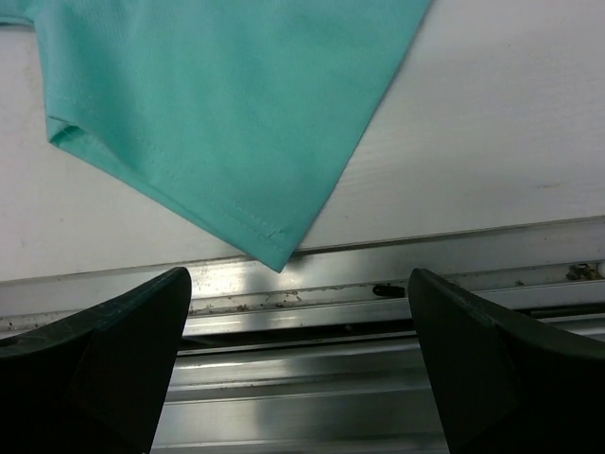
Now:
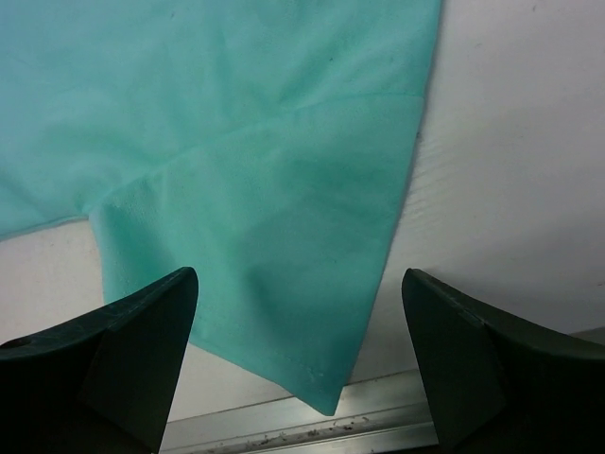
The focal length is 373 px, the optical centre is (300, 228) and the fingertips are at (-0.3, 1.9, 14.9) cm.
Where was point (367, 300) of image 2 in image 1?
[336, 168]
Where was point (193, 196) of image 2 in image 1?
[173, 28]
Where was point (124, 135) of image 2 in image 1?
out of view
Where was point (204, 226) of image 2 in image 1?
[180, 65]
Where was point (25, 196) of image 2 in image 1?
out of view
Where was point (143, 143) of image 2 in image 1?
out of view
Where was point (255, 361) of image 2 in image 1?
[209, 215]
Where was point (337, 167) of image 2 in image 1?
[337, 30]
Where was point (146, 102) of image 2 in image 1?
out of view
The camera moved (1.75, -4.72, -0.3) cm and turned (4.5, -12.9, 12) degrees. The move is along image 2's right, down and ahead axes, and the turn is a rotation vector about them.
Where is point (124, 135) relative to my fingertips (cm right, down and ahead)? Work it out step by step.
Match in image 1: out of view, so can't triangulate
Depth by eye ~ 21.3 cm
Right of the camera = (x - centre x) * depth / focal length = (124 - 300) * 21.3 / 373 = -10.1 cm
Down from the camera = (y - centre y) * depth / focal length = (135 - 228) * 21.3 / 373 = -5.3 cm
From the fingertips = (right, down, depth) - fingertips = (-10.1, -5.3, 21.3) - (-0.3, 1.9, 14.9) = (-9.8, -7.2, 6.4) cm
Between the fingers? no
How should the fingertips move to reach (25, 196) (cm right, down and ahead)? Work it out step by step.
Match in image 1: out of view, so can't triangulate
Depth by eye ~ 24.1 cm
Right of the camera ~ -18.0 cm
Down from the camera ~ -2.1 cm
From the fingertips = (right, down, depth) - fingertips = (-18.0, -2.1, 24.1) - (-0.3, 1.9, 14.9) = (-17.7, -4.0, 9.2) cm
Between the fingers? no
